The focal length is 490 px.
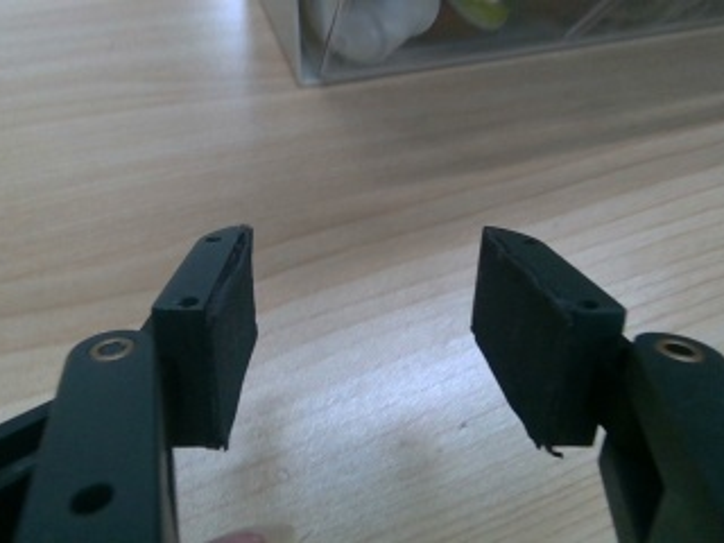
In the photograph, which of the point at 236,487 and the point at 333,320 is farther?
the point at 333,320

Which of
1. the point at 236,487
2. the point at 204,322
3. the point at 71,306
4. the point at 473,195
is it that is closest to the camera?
the point at 204,322

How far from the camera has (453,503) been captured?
0.125 metres

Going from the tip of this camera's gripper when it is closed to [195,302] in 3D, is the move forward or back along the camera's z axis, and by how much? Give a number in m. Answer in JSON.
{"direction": "back", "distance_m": 0.031}

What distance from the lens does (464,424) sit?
0.449ft

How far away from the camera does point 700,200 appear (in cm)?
19.5

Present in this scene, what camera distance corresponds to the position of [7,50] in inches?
8.32

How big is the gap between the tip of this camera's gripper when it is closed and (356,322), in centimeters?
4.8

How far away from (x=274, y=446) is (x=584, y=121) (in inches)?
7.26

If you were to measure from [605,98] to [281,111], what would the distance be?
0.145 meters

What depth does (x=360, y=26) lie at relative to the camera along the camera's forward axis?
190 millimetres

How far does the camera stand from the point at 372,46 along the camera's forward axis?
0.663ft

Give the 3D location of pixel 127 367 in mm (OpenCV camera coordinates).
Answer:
(-33, 14, 67)

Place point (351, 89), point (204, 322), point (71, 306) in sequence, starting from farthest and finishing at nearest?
point (351, 89) > point (71, 306) > point (204, 322)

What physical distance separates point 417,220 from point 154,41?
0.154 meters

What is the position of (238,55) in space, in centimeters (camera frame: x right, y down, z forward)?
(-5.7, -9.9, 22.2)

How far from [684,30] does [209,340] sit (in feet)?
0.989

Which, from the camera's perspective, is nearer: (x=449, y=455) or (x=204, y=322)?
(x=204, y=322)

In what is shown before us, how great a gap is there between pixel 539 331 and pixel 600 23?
0.215 meters

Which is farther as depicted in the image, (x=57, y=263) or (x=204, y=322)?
(x=57, y=263)

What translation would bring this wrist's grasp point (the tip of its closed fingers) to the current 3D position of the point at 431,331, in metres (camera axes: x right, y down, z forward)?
(0.022, 0.023, 0.044)

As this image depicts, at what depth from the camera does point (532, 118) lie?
21.3cm

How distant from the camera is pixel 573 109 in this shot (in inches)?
8.63

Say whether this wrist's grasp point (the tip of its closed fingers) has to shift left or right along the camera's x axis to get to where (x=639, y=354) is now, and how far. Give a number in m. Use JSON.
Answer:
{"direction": "right", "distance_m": 0.041}

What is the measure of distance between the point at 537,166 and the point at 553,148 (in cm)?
1.4

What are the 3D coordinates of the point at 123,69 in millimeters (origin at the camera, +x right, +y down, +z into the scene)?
(-105, -89, 210)

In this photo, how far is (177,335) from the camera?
75 millimetres
